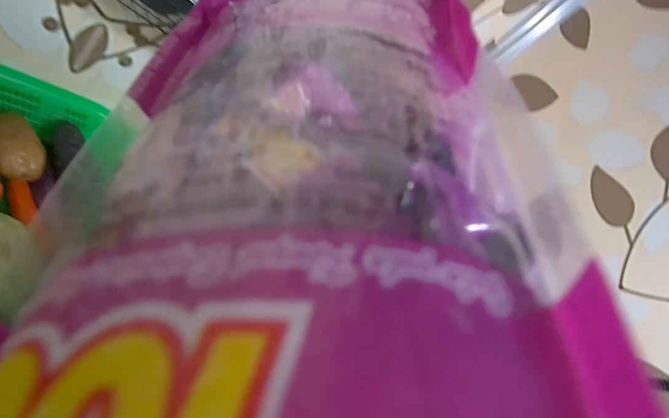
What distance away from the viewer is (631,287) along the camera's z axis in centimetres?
67.9

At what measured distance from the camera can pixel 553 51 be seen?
813 millimetres

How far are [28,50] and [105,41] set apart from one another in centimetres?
8.2

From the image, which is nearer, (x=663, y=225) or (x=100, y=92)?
(x=100, y=92)

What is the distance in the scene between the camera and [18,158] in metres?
0.491

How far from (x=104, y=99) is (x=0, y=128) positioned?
0.135 metres

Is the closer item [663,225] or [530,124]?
[663,225]

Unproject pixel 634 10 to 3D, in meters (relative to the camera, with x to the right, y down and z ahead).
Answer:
(0.520, -0.315, 0.752)

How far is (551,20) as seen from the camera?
0.811 meters

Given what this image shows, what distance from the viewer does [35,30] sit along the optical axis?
498 millimetres

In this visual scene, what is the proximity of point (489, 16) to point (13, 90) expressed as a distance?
2.423 feet

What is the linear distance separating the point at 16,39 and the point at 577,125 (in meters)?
0.848

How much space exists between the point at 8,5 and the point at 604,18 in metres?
0.891

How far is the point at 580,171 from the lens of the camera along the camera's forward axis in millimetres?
752

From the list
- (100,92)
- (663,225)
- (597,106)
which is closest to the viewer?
(100,92)

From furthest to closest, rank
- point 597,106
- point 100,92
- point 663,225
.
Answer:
point 597,106 > point 663,225 > point 100,92

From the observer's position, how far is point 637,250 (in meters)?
0.685

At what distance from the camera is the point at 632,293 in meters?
0.677

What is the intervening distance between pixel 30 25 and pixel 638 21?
906 mm

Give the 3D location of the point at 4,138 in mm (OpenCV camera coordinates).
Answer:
(-377, -72, 489)

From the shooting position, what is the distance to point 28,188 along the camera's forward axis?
521mm

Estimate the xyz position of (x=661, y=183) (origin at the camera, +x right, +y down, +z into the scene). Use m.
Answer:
(0.540, -0.036, 0.685)
